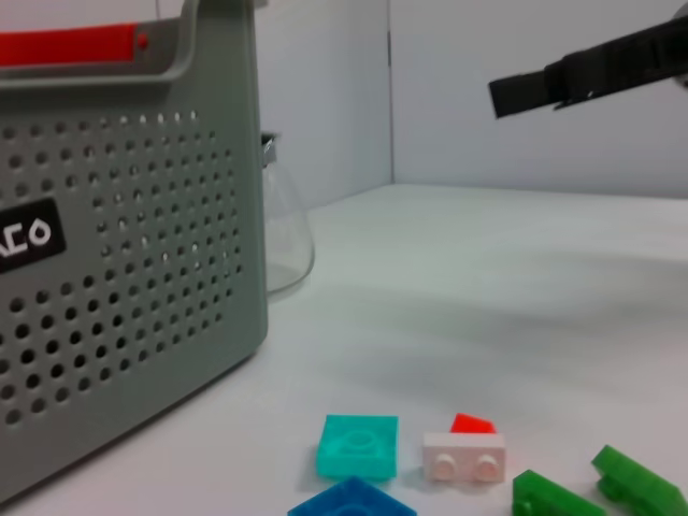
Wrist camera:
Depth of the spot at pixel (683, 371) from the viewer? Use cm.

approx. 33.9 cm

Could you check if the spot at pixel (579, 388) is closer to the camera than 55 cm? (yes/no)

yes

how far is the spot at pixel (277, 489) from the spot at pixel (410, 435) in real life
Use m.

approx. 0.067 m

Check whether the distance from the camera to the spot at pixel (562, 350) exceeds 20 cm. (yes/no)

yes

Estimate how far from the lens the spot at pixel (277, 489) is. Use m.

approx. 0.261 m

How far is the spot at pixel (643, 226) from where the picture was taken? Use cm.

approx. 62.6 cm

